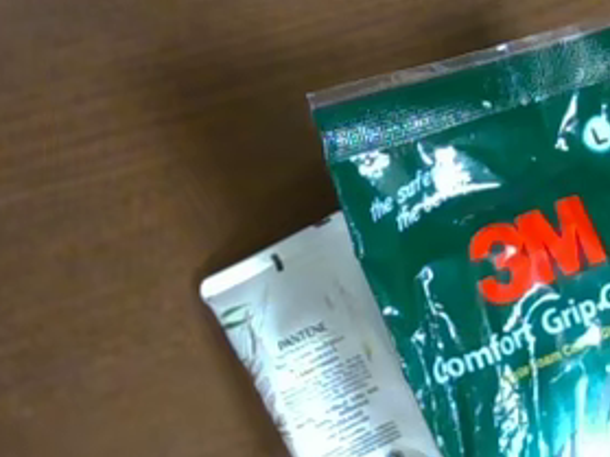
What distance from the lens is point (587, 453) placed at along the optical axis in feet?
0.859

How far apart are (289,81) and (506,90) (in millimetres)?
107

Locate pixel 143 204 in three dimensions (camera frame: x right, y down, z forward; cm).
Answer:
(-6.8, -1.0, 33.5)

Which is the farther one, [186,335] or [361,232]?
[186,335]

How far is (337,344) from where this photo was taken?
0.958 ft

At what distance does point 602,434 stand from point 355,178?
0.464 feet

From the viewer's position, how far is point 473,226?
26.0 centimetres

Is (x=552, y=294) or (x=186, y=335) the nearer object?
(x=552, y=294)

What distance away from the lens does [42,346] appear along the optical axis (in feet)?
1.088

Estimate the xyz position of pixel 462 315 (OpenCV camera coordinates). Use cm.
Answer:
(5.8, 3.2, 25.7)

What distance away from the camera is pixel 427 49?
1.095ft

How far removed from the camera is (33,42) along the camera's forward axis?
34.4 centimetres

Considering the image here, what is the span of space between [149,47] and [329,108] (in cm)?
12.7

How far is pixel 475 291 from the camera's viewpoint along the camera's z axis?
0.258 meters

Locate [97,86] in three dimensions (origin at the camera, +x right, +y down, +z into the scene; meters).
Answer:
(-0.087, -0.062, 0.340)

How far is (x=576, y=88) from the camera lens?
0.275 m

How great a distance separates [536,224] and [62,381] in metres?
0.212

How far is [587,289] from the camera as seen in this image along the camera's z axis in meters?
0.265

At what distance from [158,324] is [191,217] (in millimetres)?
49

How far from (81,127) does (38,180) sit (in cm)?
2.9
